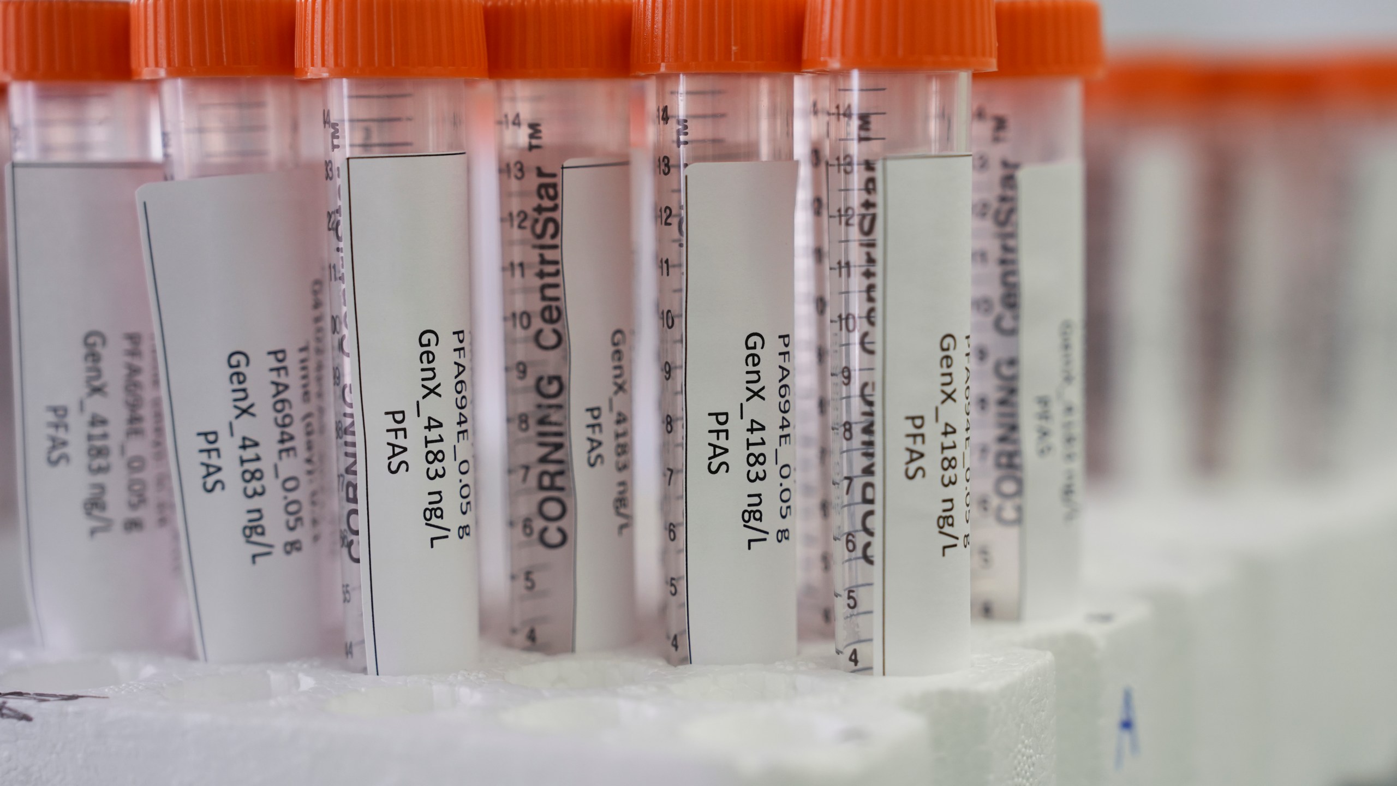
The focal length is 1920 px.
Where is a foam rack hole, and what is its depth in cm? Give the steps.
Pixel: (577, 674)
Edges: (505, 676), (650, 670)
Span in pixels = √((650 - 505)² + (676 - 670)²) = 145 px
Physical span ≈ 1.6 cm
Distance from the camera = focal length · physical span / span in pixels = 1920 · 1.6 / 145 = 21.2 cm
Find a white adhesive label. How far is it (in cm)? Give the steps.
Pixel: (415, 409)
Edges: (407, 157), (419, 673)
Span in pixels = √((419 - 407)² + (673 - 157)²) = 516 px
Physical span ≈ 5.6 cm
Distance from the camera = focal length · physical span / span in pixels = 1920 · 5.6 / 516 = 20.8 cm
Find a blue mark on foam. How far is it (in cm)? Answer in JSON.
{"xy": [1126, 730], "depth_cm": 23.0}
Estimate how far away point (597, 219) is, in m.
0.217
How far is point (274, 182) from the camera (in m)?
0.215
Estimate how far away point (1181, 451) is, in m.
0.330
